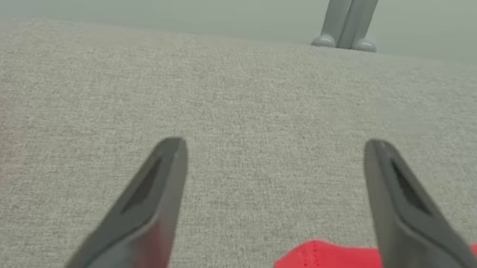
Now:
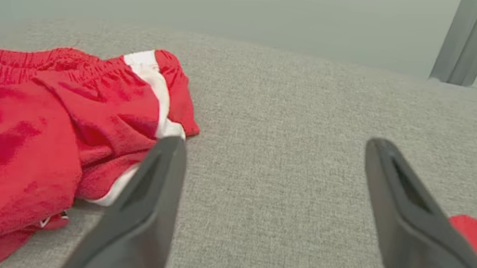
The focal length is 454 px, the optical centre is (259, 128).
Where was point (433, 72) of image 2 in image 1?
[324, 28]
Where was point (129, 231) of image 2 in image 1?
on the gripper
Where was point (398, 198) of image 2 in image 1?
on the gripper
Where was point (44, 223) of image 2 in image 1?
out of view
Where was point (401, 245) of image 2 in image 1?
on the gripper
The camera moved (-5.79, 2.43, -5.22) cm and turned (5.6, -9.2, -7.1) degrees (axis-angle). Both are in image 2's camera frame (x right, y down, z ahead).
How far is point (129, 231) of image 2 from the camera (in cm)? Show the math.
In image 1: it moves with the camera, so can't triangulate
Depth by eye ≈ 8.0 cm
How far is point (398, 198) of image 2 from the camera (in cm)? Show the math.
In image 1: it moves with the camera, so can't triangulate
Depth by eye ≈ 8.5 cm
